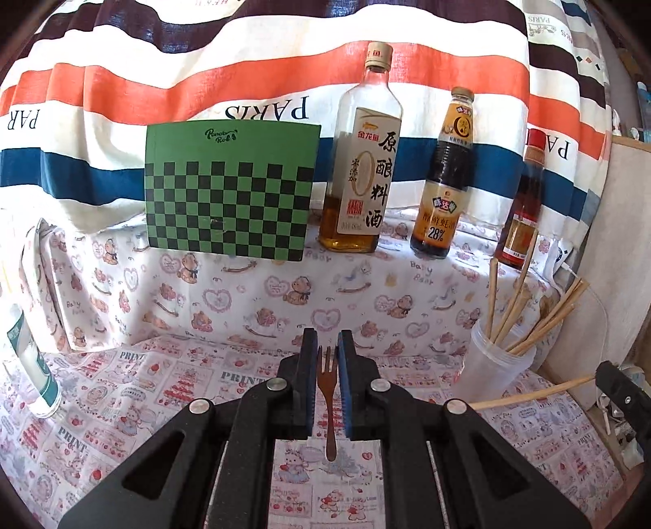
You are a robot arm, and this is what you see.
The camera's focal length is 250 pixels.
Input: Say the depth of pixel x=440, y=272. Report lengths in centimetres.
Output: 29.0 centimetres.
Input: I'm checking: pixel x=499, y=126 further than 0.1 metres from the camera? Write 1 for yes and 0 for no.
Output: 1
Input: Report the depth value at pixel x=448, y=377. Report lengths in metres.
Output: 0.310 metres.
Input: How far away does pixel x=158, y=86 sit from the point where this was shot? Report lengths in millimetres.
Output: 214 millimetres.
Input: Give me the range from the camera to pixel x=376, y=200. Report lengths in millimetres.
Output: 266 millimetres.
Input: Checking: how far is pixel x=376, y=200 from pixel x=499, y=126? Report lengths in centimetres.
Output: 20.2 centimetres.
